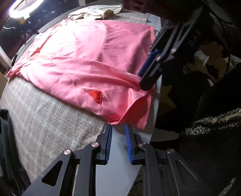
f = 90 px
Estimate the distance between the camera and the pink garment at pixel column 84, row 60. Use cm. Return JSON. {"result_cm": 17.9}
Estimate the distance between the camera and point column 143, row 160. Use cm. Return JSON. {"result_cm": 6.9}
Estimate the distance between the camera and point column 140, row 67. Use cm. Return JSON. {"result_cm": 18.8}
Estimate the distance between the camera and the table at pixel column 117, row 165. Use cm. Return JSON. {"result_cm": 12.9}
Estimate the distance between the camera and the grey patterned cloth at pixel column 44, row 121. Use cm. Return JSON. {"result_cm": 14.6}
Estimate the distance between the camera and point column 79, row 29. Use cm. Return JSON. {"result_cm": 24.9}
